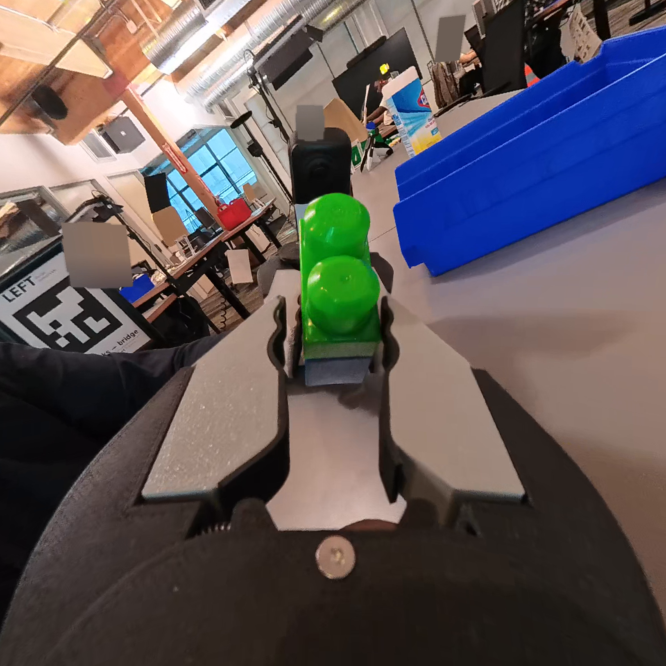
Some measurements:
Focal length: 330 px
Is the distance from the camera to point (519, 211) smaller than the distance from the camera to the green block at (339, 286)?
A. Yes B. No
B
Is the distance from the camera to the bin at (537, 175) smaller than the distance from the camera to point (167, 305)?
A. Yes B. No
A
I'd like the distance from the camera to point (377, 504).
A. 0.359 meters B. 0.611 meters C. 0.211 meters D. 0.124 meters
C
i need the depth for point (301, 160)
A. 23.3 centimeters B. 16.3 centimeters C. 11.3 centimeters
A
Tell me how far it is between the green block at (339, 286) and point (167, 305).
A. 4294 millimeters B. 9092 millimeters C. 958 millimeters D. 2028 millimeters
D
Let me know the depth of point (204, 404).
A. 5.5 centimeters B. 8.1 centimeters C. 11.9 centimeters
B
